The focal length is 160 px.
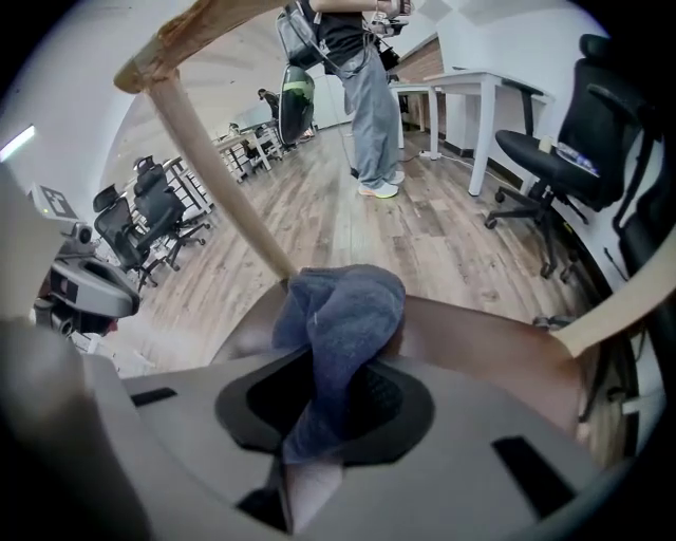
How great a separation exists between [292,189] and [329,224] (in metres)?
0.880

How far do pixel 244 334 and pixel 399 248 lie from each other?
2.285 feet

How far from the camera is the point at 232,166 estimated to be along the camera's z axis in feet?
8.967

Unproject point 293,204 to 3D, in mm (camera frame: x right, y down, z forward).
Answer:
(-320, -568, 1274)

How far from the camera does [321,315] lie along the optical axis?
0.307ft

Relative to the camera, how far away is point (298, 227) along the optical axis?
1.023 m

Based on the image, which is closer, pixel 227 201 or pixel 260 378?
pixel 260 378

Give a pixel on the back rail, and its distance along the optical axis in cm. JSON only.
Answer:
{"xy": [216, 181], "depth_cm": 9.7}

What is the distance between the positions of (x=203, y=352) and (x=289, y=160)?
3175mm

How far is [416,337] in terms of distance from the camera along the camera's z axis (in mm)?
112

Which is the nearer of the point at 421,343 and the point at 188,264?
the point at 421,343

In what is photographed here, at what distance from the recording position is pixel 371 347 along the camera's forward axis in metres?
0.076

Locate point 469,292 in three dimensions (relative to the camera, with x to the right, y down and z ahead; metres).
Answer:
(0.514, 0.076, 0.482)

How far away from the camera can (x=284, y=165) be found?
2420 millimetres

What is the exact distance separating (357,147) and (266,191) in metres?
1.333

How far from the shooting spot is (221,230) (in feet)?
4.715

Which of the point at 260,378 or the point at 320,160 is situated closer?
the point at 260,378

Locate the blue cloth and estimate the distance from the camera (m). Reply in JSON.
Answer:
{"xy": [343, 305], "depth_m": 0.092}

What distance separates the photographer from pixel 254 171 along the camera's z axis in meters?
2.971

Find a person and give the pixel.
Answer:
(370, 95)
